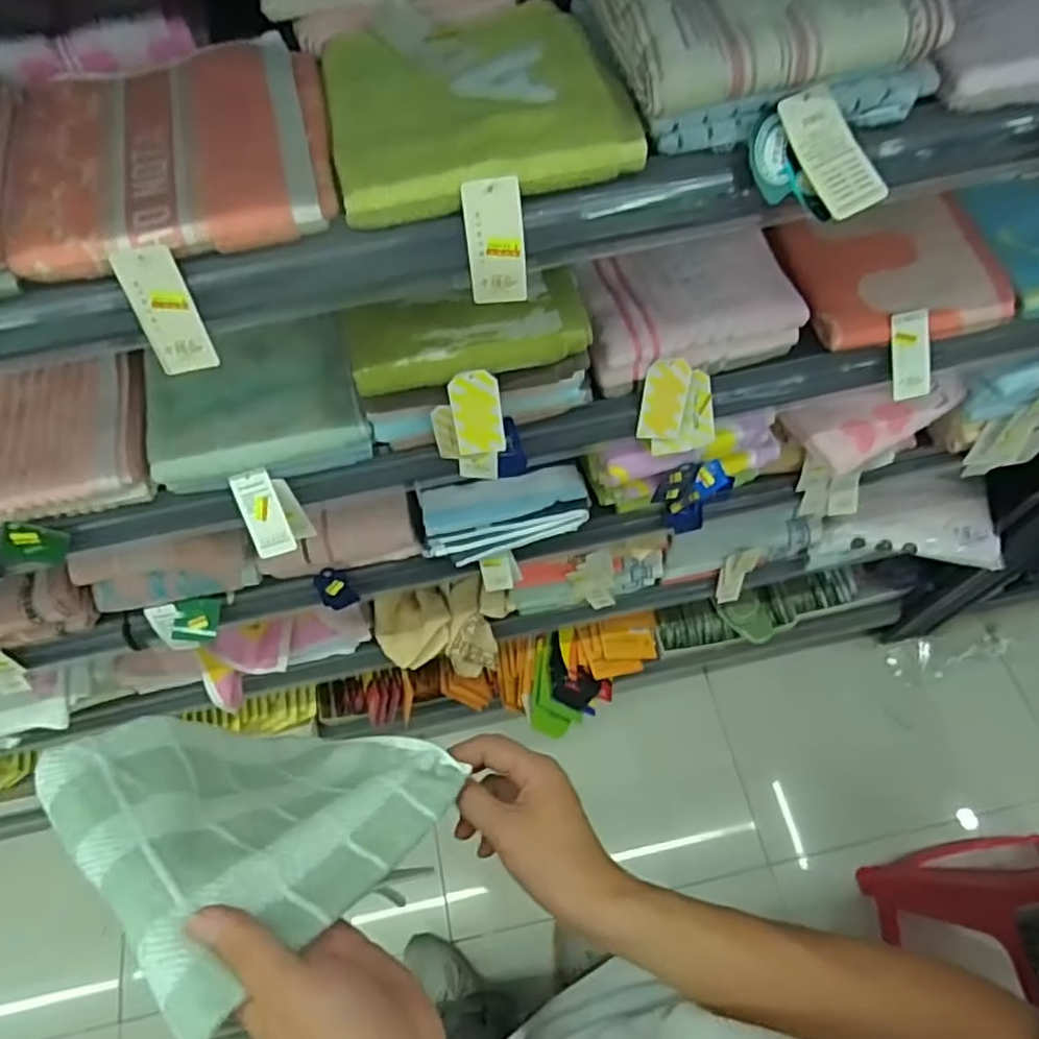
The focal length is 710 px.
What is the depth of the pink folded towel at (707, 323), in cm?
64.4
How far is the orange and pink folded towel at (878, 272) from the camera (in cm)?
68.3
